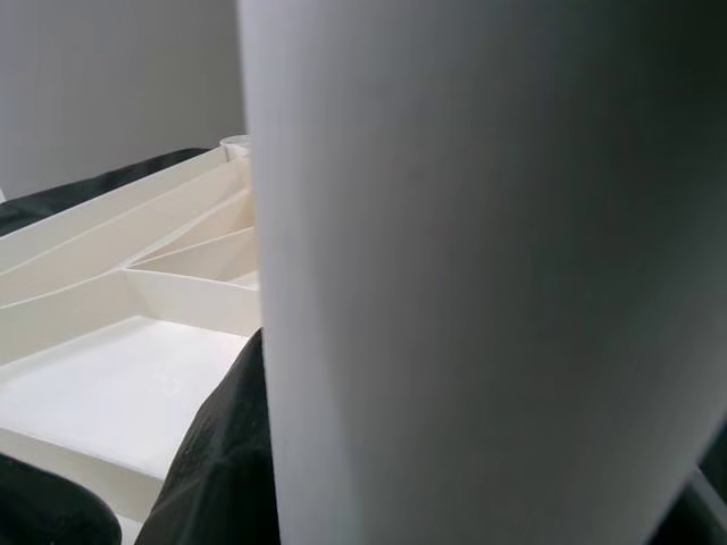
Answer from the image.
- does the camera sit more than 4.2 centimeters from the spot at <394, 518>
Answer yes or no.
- yes
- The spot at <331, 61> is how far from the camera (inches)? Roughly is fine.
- 2 inches
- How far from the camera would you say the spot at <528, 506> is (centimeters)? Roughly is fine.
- 6 centimeters
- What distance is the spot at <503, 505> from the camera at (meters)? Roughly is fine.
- 0.06 meters
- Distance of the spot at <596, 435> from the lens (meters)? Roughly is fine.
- 0.06 meters
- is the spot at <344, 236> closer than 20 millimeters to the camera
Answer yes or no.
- no
